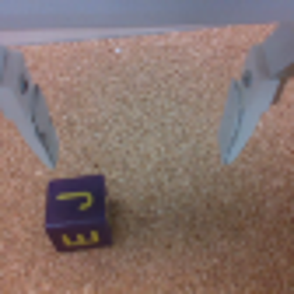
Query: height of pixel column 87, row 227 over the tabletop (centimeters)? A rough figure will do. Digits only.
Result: 3
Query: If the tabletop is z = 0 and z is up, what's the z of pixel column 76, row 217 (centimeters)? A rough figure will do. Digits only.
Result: 3
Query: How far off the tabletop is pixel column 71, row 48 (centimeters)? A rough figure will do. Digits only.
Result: 0
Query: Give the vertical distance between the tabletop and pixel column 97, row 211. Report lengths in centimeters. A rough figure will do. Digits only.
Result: 3
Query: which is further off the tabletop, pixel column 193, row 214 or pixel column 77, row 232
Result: pixel column 77, row 232
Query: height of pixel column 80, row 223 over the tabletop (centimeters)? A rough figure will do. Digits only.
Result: 3
